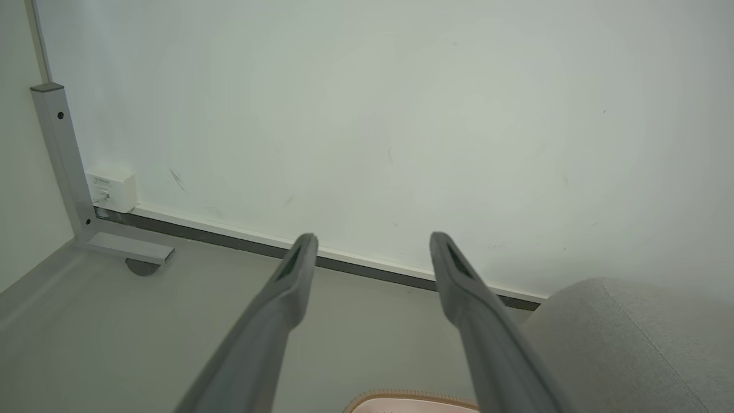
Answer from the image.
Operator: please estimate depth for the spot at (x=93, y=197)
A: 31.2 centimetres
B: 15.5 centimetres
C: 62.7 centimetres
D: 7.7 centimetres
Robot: C
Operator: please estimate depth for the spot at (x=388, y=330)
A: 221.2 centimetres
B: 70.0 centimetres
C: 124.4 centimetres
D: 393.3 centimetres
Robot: B
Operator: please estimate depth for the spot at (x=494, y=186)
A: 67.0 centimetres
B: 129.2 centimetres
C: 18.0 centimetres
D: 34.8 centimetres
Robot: A
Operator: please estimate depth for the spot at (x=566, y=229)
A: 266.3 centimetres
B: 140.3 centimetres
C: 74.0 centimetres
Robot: C
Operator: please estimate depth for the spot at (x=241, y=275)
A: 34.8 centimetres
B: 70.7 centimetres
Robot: B
